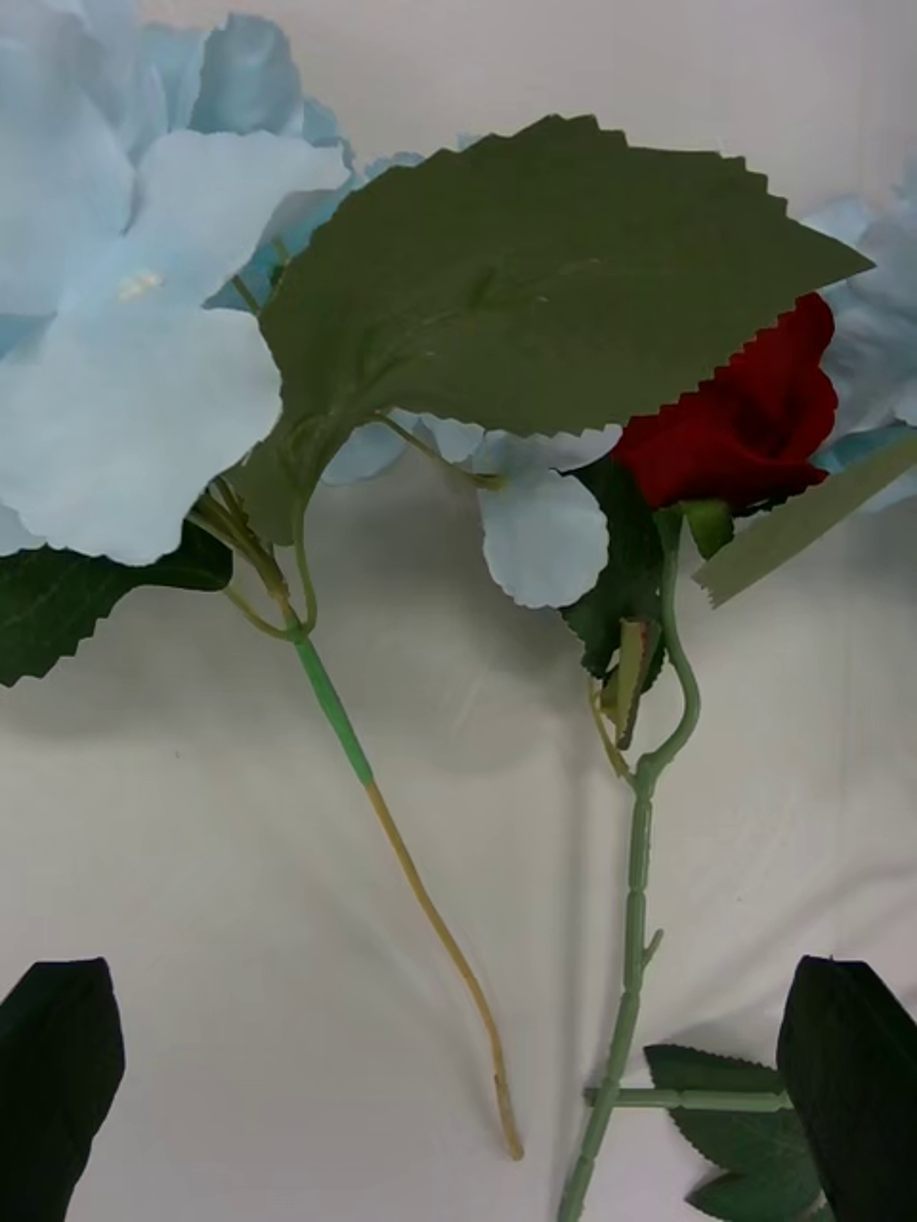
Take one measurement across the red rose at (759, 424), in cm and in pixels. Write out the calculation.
Real span ≈ 5.3 cm
Endpoints: (650, 504), (825, 378)
Apparent span = √((825 - 650)² + (504 - 378)²) = 216 px
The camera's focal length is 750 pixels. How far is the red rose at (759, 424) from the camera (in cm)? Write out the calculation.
Distance = focal length · real span / apparent span = 750 · 5.3 / 216 = 18.4 cm
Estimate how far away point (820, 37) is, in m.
0.243
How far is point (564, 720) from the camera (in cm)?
23.7
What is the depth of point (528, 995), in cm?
24.2
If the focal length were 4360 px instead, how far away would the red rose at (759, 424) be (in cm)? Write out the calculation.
Distance = focal length · real span / apparent span = 4360 · 5.3 / 216 = 107.0 cm
